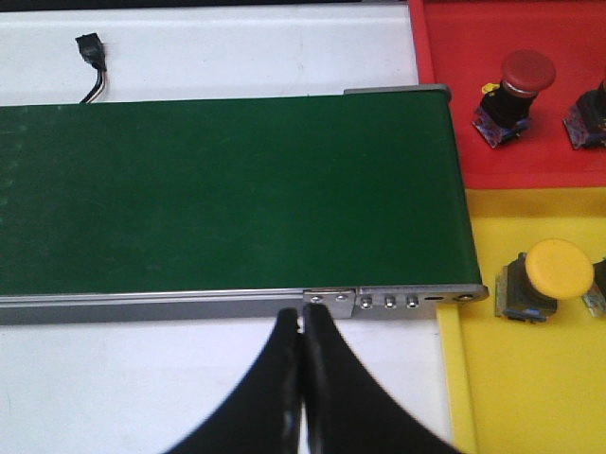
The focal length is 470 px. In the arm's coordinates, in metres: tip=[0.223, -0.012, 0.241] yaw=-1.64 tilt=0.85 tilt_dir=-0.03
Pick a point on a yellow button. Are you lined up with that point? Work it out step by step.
Yellow button: pixel (559, 269)
Going straight down, the gripper lands at: (329, 420)
Gap right in the picture ≈ 0.140 m
Gap up in the picture ≈ 0.075 m
Picture right, in the arm's axes = (cos(yaw), sin(yaw)) = (cos(-1.64), sin(-1.64)) = (-0.069, -0.998)
Picture up, in the arm's axes = (-sin(yaw), cos(yaw)) = (0.998, -0.069)
Move = gap right × picture right + gap up × picture up = 0.140 × (-0.069, -0.998) + 0.075 × (0.998, -0.069) = (0.065, -0.145) m
New position = tip + move = (0.223, -0.012) + (0.065, -0.145) = (0.288, -0.157) m
Distance to move = √(0.065² + (-0.145)²) = 0.159 m
Lined up (within 0.02 m)? 0.159 ≥ 0.02, so no
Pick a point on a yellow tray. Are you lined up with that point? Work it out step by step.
Yellow tray: pixel (526, 383)
Going straight down, the gripper lands at: (329, 420)
Gap right in the picture ≈ 0.136 m
Gap up in the picture ≈ 0.021 m
Picture right, in the arm's axes = (cos(yaw), sin(yaw)) = (cos(-1.64), sin(-1.64)) = (-0.069, -0.998)
Picture up, in the arm's axes = (-sin(yaw), cos(yaw)) = (0.998, -0.069)
Move = gap right × picture right + gap up × picture up = 0.136 × (-0.069, -0.998) + 0.021 × (0.998, -0.069) = (0.012, -0.137) m
New position = tip + move = (0.223, -0.012) + (0.012, -0.137) = (0.235, -0.149) m
Distance to move = √(0.012² + (-0.137)²) = 0.138 m
Lined up (within 0.02 m)? 0.138 ≥ 0.02, so no
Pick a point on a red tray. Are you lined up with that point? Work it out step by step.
Red tray: pixel (464, 38)
Going straight down, the gripper lands at: (329, 420)
Gap right in the picture ≈ 0.146 m
Gap up in the picture ≈ 0.339 m
Picture right, in the arm's axes = (cos(yaw), sin(yaw)) = (cos(-1.64), sin(-1.64)) = (-0.069, -0.998)
Picture up, in the arm's axes = (-sin(yaw), cos(yaw)) = (0.998, -0.069)
Move = gap right × picture right + gap up × picture up = 0.146 × (-0.069, -0.998) + 0.339 × (0.998, -0.069) = (0.328, -0.169) m
New position = tip + move = (0.223, -0.012) + (0.328, -0.169) = (0.551, -0.181) m
Distance to move = √(0.328² + (-0.169)²) = 0.369 m
Lined up (within 0.02 m)? 0.369 ≥ 0.02, so no
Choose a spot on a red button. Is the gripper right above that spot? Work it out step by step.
Red button: pixel (528, 71)
Going straight down, the gripper lands at: (329, 420)
Gap right in the picture ≈ 0.156 m
Gap up in the picture ≈ 0.224 m
Picture right, in the arm's axes = (cos(yaw), sin(yaw)) = (cos(-1.64), sin(-1.64)) = (-0.069, -0.998)
Picture up, in the arm's axes = (-sin(yaw), cos(yaw)) = (0.998, -0.069)
Move = gap right × picture right + gap up × picture up = 0.156 × (-0.069, -0.998) + 0.224 × (0.998, -0.069) = (0.213, -0.171) m
New position = tip + move = (0.223, -0.012) + (0.213, -0.171) = (0.436, -0.183) m
Distance to move = √(0.213² + (-0.171)²) = 0.273 m
Lined up (within 0.02 m)? 0.273 ≥ 0.02, so no
